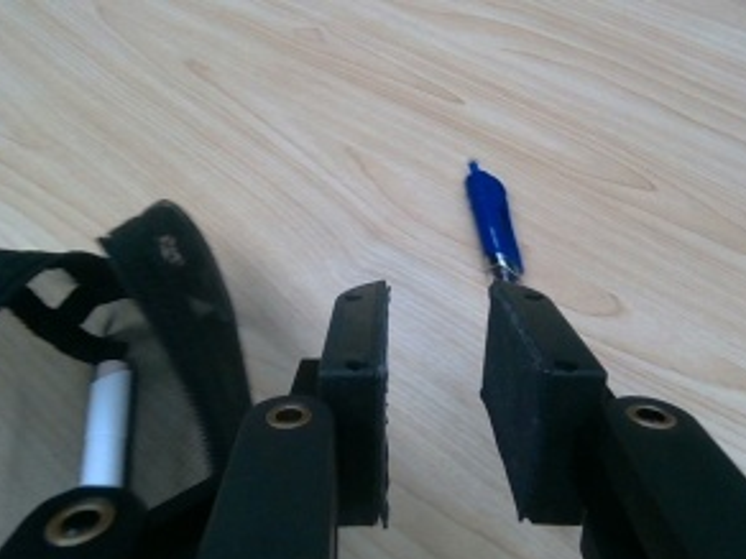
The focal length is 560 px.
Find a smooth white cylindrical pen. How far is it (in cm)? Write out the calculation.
Location: (111, 389)
Endpoints: (87, 422), (128, 425)
Size in the image = √((128 - 87)² + (425 - 422)²) = 41 px
Actual size ≈ 1.3 cm
Distance = focal length · actual size / size in the image = 560 · 1.3 / 41 = 17.8 cm
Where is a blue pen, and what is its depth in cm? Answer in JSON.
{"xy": [486, 192], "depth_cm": 22.7}
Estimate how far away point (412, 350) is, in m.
0.202
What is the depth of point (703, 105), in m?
0.259
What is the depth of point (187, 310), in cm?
13.4
